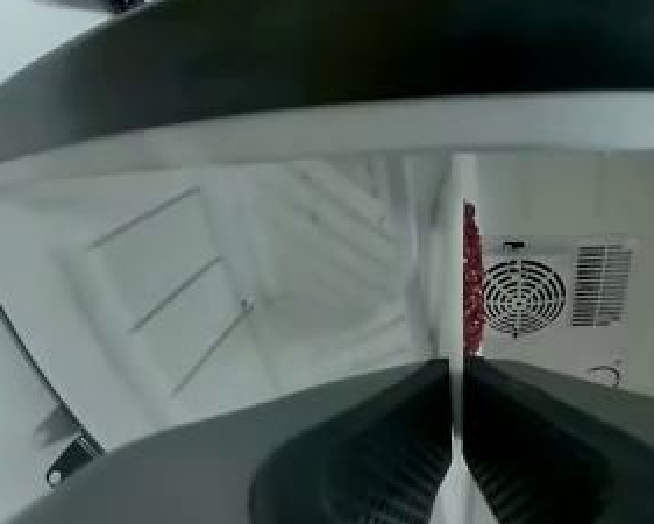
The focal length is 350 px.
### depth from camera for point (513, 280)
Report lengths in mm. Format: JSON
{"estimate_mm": 248}

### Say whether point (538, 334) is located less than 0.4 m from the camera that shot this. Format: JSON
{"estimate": true}

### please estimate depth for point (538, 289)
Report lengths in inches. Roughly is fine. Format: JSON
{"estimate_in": 10}

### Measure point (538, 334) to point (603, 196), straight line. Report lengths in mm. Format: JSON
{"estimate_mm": 134}

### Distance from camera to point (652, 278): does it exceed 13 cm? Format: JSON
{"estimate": true}

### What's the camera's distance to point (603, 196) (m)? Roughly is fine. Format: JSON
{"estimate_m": 0.19}

